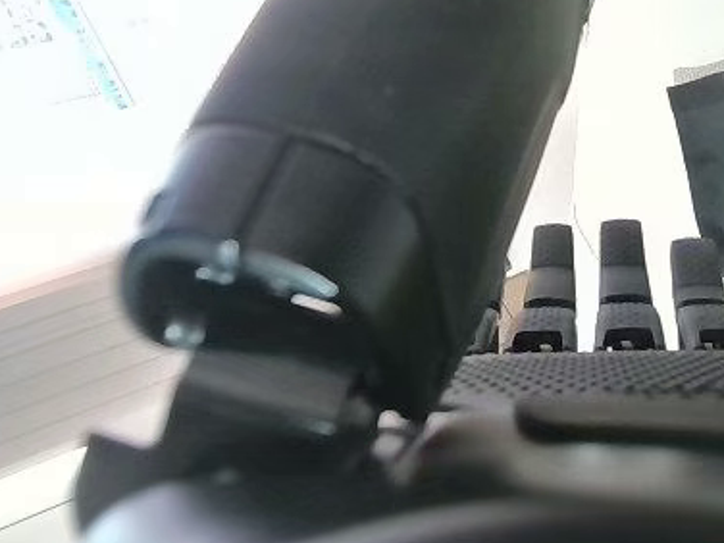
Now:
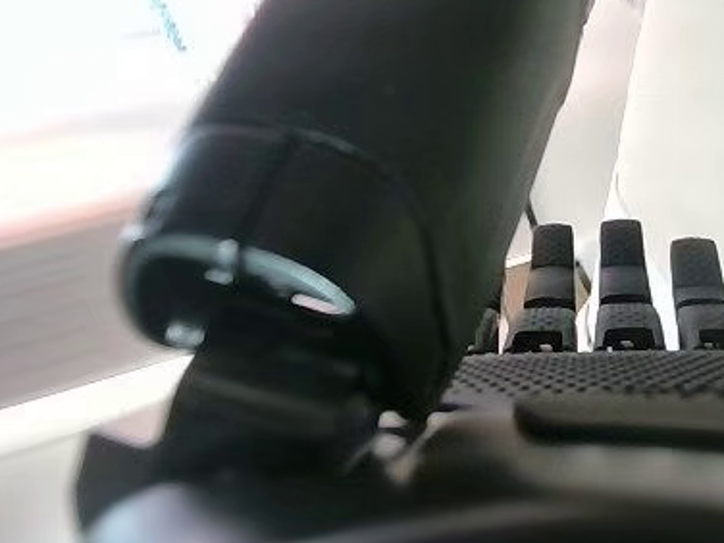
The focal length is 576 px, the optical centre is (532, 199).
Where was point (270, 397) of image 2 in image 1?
on the gripper
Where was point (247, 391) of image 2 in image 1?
on the gripper
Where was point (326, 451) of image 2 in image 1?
on the gripper
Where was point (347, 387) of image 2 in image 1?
on the gripper
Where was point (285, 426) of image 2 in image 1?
on the gripper
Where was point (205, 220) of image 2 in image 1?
on the gripper
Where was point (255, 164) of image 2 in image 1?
on the gripper
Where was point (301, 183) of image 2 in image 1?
on the gripper
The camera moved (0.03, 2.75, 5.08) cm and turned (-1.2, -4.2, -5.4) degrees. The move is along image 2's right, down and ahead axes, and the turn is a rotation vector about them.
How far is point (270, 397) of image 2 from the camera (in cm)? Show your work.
In image 1: it moves with the camera, so can't triangulate
Estimated depth ≈ 5.2 cm
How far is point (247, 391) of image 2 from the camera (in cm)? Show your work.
In image 1: it moves with the camera, so can't triangulate
Estimated depth ≈ 5.2 cm
